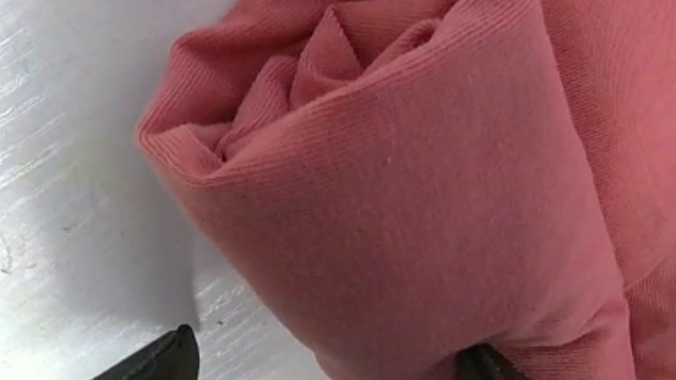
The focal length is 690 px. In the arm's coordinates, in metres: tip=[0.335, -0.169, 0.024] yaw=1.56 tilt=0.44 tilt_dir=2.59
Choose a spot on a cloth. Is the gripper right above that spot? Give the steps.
Cloth: at (556, 165)
Where the gripper would land: (324, 350)
Gap right in the image ≈ 0.039 m
Gap up in the image ≈ 0.045 m
Image right, in the arm's axes = (cos(yaw), sin(yaw)) = (cos(1.56), sin(1.56)) = (0.011, 1.000)
Image up, in the arm's axes = (-sin(yaw), cos(yaw)) = (-1.000, 0.011)
Move = gap right * image right + gap up * image up = 0.039 * (0.011, 1.000) + 0.045 * (-1.000, 0.011) = (-0.045, 0.039) m
Goal = tip + move = (0.335, -0.169) + (-0.045, 0.039) = (0.290, -0.130) m
Distance to move = sqrt((-0.045)^2 + 0.039^2) = 0.060 m
Lined up (within 0.02 m)? 0.060 >= 0.02, so no
